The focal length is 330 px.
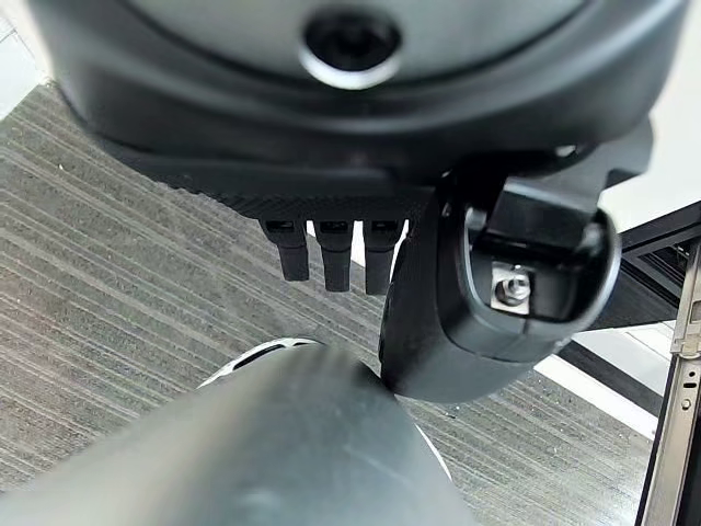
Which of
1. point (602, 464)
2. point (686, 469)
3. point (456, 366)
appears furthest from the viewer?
point (602, 464)

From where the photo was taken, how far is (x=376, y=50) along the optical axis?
4.1 cm

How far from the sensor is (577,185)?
5.1cm

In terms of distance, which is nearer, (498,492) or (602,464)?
(498,492)

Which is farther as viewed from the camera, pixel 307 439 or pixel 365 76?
pixel 307 439

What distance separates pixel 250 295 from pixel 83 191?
322 millimetres

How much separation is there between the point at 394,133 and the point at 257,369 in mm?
78

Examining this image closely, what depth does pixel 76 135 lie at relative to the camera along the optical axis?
573 mm

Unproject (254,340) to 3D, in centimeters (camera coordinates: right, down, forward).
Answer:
(-19.8, 11.3, 58.3)

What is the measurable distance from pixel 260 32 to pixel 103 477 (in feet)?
0.296

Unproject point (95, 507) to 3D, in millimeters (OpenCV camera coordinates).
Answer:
(-57, 49, 69)

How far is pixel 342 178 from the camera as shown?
0.060 m

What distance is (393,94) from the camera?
0.045 m

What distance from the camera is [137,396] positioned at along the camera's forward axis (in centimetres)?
49.4

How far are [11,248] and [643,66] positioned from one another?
29.82 inches

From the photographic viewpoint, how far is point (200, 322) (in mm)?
566

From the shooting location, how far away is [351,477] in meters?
0.077

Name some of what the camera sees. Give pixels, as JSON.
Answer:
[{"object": "striped floor", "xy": [133, 308]}]
